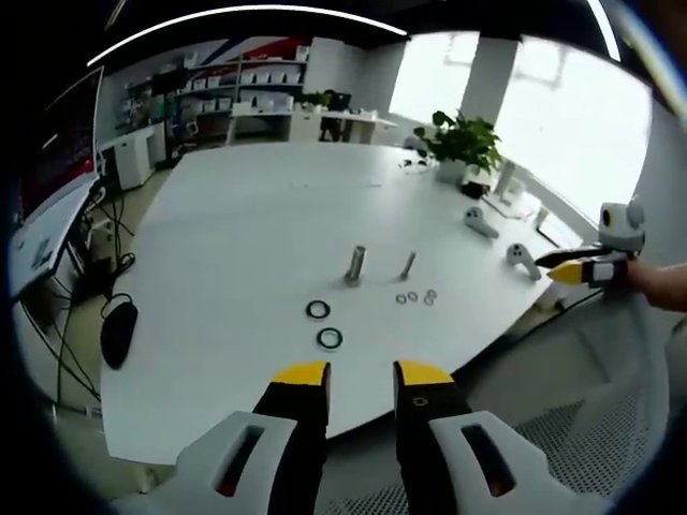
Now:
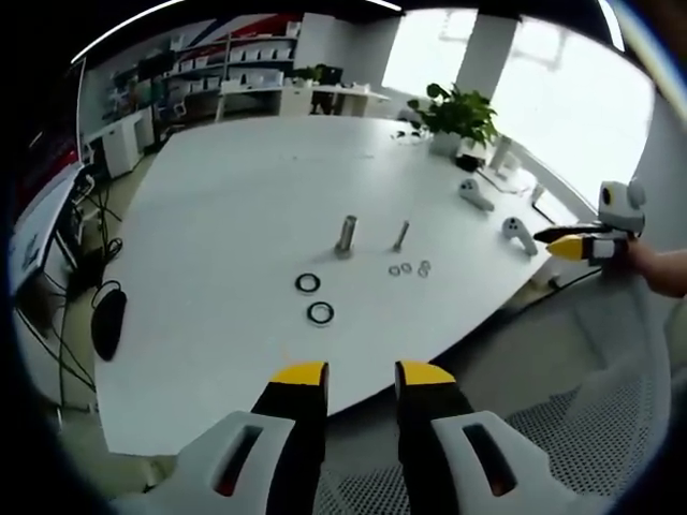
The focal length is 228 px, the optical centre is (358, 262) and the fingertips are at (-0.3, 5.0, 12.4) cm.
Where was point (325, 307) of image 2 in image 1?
[334, 333]
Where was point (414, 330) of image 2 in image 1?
[420, 356]
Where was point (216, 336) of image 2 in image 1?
[225, 355]
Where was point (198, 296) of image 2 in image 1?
[208, 316]
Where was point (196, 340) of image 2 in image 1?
[205, 358]
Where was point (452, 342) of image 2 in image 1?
[456, 368]
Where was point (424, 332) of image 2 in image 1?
[430, 356]
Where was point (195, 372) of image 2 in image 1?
[203, 388]
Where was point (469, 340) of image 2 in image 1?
[472, 366]
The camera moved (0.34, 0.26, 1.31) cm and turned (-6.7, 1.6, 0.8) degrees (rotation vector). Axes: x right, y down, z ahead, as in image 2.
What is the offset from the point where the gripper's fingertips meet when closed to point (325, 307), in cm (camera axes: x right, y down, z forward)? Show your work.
In image 1: (334, 333)
Lens distortion: small
With the camera's turn undone = (334, 333) rotated by (6.7, -1.6, -0.8) degrees = (329, 305)
Shift in x = 329 - 325 = 4 px, too small to triangulate
Estimated depth: about 29.4 cm
Right of the camera: about -4.4 cm
Down from the camera: about 6.0 cm
Offset = (right, down, depth) - fingertips = (-4.4, 6.0, 29.4) - (-0.3, 5.0, 12.4) = (-4.1, 1.0, 17.0) cm
Between the fingers? no
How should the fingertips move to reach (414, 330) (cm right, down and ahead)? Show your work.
In image 1: (420, 356)
Lens distortion: small
With the camera's turn undone = (420, 356) rotated by (6.7, -1.6, -0.8) degrees = (412, 325)
Shift in y = 325 - 330 = -5 px, too small to triangulate
Estimated depth: about 29.5 cm
Right of the camera: about 7.7 cm
Down from the camera: about 9.4 cm
Offset = (right, down, depth) - fingertips = (7.7, 9.4, 29.5) - (-0.3, 5.0, 12.4) = (8.0, 4.4, 17.1) cm
Between the fingers? no
